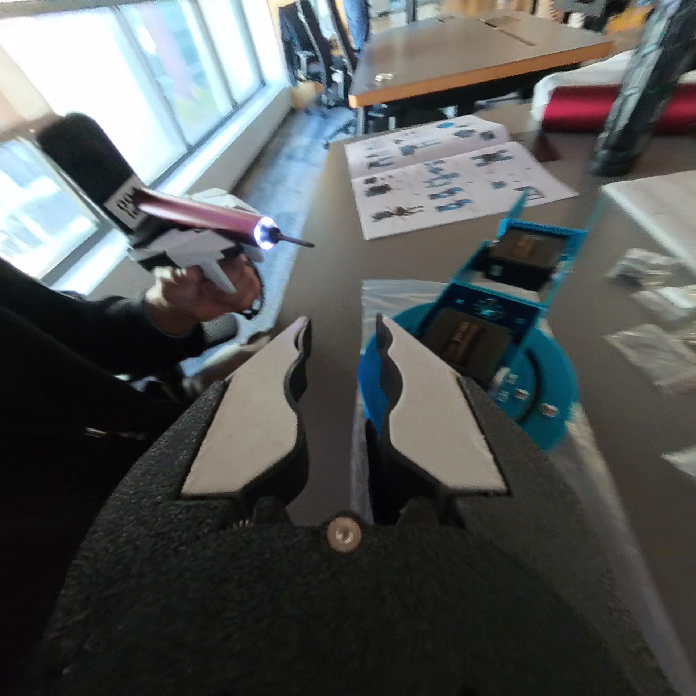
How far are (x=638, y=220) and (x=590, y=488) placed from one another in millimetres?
335

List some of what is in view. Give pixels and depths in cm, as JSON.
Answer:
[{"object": "blue assembly", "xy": [489, 339], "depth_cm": 15.6}, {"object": "dark table", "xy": [331, 271], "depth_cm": 38.8}, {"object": "dark cylinder", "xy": [651, 75], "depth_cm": 33.0}, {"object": "printed sheet", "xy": [444, 181], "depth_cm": 47.9}, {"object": "screwdriver", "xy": [203, 216], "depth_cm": 20.6}]

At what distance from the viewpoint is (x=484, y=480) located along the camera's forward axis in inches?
2.53

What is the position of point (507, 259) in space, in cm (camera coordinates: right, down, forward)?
(10.9, -6.1, 20.0)

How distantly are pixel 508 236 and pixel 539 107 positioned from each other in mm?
534

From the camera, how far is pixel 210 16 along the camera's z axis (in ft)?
9.343

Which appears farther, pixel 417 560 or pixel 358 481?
pixel 358 481

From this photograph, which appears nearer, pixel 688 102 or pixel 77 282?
pixel 688 102

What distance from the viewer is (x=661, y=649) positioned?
14.5 cm

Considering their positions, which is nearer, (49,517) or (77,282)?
(49,517)

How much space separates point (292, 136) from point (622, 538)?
13.883 ft

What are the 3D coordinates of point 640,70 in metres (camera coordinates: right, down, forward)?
(0.336, -0.318, 0.335)

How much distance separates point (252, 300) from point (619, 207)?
458mm

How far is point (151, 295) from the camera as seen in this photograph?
0.318m

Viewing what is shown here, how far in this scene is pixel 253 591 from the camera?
0.045 m

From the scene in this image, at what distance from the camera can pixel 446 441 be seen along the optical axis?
73 mm

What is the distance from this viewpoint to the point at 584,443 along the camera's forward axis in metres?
0.206

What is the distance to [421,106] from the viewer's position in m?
0.976
